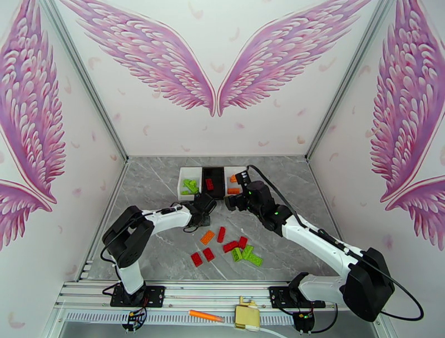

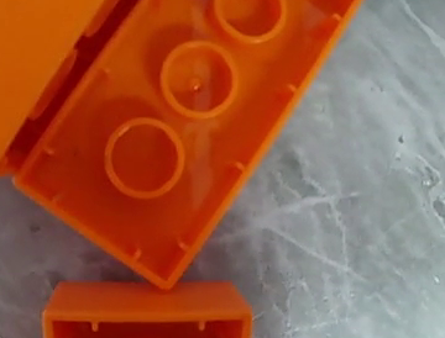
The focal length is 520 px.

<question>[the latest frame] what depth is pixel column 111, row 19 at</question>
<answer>Approximately 0.083 m.</answer>
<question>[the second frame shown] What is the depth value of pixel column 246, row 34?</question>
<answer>Approximately 0.089 m.</answer>
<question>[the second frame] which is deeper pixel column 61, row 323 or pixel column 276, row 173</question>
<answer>Pixel column 276, row 173.</answer>
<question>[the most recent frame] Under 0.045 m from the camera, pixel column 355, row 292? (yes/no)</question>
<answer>No.</answer>
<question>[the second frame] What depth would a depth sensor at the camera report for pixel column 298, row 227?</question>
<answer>Approximately 0.103 m.</answer>
